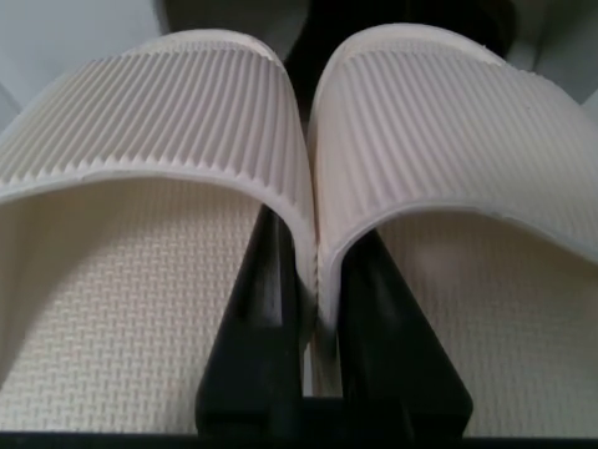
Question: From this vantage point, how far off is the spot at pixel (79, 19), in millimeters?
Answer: The range from the camera to the spot at pixel (79, 19) is 310 mm.

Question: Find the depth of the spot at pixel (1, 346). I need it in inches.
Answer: The z-distance from the camera to the spot at pixel (1, 346) is 4.8 in.

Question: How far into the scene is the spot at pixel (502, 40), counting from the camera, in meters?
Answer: Seen from the camera, the spot at pixel (502, 40) lies at a depth of 0.378 m.

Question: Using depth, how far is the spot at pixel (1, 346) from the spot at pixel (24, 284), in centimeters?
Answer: The spot at pixel (1, 346) and the spot at pixel (24, 284) sit about 2.0 cm from each other.

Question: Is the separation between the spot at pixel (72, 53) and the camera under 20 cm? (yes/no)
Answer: no

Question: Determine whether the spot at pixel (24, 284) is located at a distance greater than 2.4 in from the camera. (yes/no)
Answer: yes

